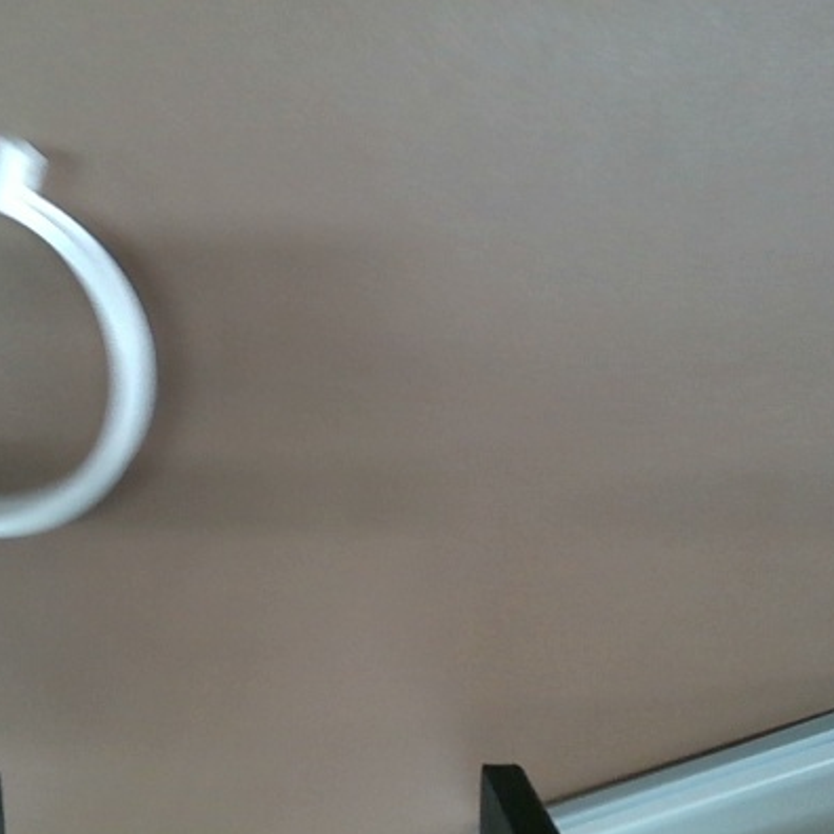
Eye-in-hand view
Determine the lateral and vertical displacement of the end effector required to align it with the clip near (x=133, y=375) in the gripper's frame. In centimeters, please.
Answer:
6.1 to the left, 9.0 up
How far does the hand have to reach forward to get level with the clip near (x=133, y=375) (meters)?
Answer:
0.197
